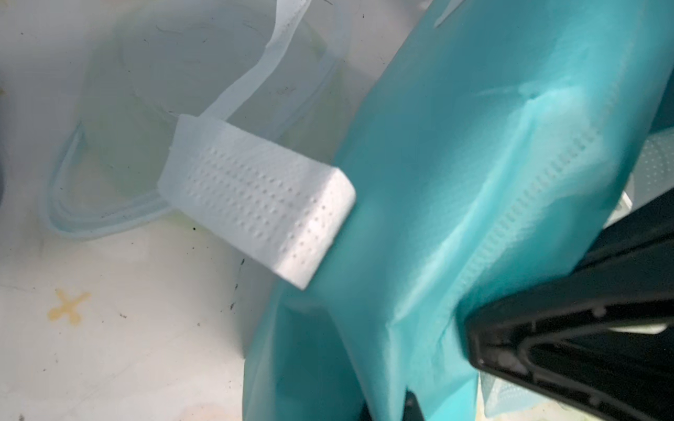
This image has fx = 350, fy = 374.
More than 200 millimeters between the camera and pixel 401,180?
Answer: No.
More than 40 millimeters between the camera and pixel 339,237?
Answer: Yes.
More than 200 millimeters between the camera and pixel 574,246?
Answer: No.
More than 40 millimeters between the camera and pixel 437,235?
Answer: Yes.
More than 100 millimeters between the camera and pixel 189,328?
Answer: Yes.
